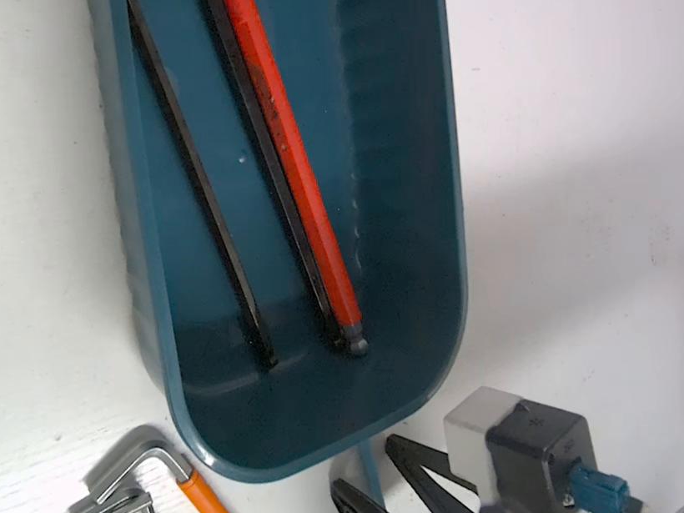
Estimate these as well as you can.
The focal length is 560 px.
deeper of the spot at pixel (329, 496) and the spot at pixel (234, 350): the spot at pixel (329, 496)
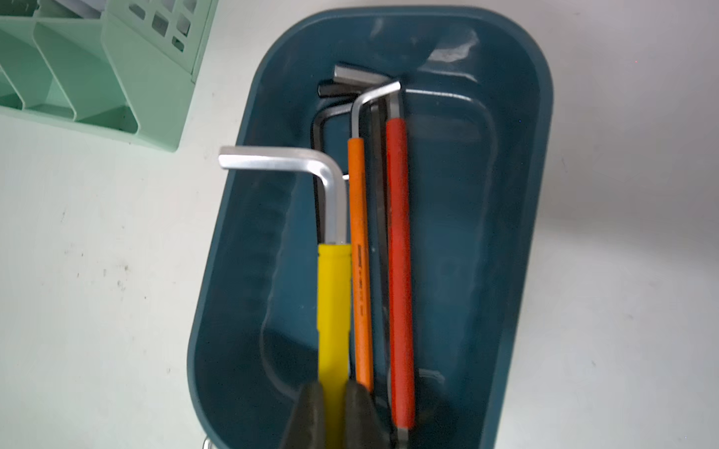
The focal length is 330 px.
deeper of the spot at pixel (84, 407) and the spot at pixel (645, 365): the spot at pixel (84, 407)
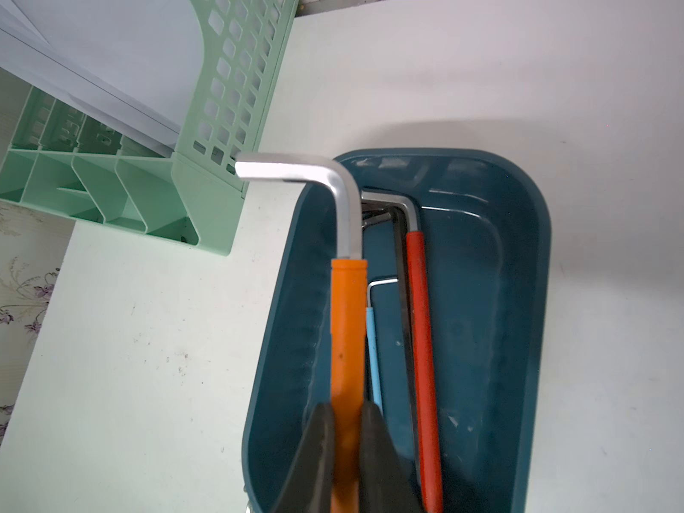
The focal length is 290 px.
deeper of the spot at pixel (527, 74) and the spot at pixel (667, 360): the spot at pixel (527, 74)
